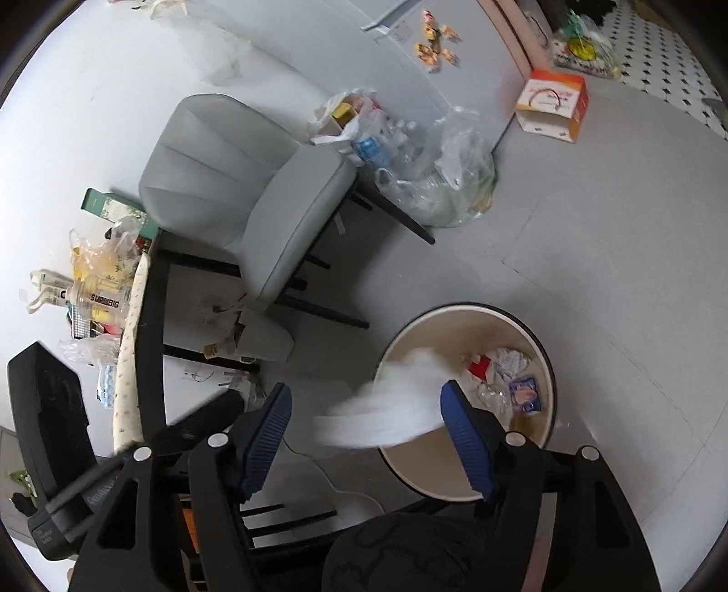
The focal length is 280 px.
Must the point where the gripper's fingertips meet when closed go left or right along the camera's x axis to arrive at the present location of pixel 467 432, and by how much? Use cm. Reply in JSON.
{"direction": "right", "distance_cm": 3.5}

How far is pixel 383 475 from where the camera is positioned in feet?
2.59

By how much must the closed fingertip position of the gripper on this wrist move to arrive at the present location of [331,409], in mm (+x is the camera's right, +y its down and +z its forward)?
(-122, 325, 873)

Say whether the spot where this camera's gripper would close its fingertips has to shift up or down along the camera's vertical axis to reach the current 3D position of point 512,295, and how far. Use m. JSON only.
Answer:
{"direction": "up", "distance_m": 0.081}

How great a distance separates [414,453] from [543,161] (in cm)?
86.9

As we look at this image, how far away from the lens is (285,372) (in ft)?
4.07

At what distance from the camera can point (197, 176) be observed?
2.380 feet

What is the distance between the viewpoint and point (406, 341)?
0.37 metres

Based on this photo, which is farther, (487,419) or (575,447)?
(575,447)

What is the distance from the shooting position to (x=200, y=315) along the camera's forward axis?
116.5 cm

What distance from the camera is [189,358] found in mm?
1203

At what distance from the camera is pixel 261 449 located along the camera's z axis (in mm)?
80

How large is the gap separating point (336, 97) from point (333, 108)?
8.6cm

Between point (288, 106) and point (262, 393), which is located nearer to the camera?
point (288, 106)

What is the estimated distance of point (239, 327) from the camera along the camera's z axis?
116.0 centimetres

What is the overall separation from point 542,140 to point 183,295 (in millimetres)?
1542

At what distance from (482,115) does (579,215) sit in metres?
0.41

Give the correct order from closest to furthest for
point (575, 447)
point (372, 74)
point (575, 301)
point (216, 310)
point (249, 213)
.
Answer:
point (575, 447)
point (575, 301)
point (372, 74)
point (249, 213)
point (216, 310)

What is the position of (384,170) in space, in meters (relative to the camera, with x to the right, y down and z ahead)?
(0.056, -0.392, 0.706)

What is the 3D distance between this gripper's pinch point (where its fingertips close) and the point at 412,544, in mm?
223

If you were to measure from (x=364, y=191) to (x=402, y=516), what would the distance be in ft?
2.13

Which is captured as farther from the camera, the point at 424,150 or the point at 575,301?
the point at 424,150

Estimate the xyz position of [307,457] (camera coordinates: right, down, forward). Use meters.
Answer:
(-0.234, 0.603, 1.039)

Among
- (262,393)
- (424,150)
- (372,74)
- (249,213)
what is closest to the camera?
(372,74)

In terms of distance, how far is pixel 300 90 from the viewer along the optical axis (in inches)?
31.69

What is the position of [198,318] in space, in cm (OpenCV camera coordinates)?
(-78.7, 2.9, 116.6)

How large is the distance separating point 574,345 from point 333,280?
905 mm
